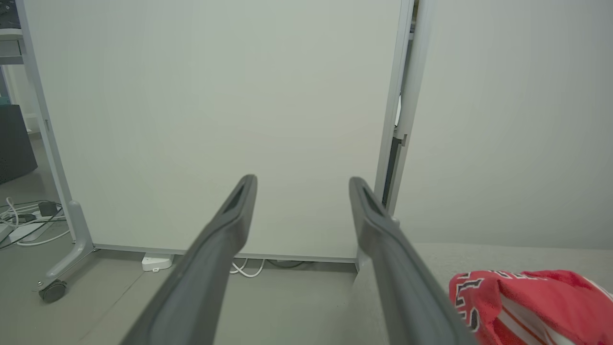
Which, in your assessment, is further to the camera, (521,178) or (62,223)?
(62,223)

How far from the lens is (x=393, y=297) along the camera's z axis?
0.062 m

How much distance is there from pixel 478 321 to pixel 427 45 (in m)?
0.576

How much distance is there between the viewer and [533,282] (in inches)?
8.25

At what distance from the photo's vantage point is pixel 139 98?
620 mm

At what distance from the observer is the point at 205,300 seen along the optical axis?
0.061m

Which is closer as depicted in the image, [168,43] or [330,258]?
[168,43]

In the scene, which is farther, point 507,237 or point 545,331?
point 507,237

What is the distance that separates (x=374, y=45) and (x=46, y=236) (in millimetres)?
1435

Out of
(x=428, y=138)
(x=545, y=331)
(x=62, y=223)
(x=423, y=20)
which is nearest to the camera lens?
(x=545, y=331)

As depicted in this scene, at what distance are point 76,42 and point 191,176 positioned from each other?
449mm

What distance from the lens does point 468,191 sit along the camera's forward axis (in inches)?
26.97

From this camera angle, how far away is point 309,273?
32.08 inches

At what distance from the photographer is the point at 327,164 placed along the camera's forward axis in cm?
67.1

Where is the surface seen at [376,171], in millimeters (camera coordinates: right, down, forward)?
(206, 1, 674)

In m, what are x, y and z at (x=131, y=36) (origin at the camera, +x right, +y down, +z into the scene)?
(-0.435, -0.339, 0.568)

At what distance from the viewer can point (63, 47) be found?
1.898ft

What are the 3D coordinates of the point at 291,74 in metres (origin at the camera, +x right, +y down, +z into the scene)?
(-0.034, -0.244, 0.591)

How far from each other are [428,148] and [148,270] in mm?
984

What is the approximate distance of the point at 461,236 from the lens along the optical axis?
0.741 meters

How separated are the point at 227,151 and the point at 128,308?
54.1 centimetres

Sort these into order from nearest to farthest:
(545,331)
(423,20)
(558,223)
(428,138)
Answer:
(545,331)
(423,20)
(428,138)
(558,223)

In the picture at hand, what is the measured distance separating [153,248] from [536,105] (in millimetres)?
1237
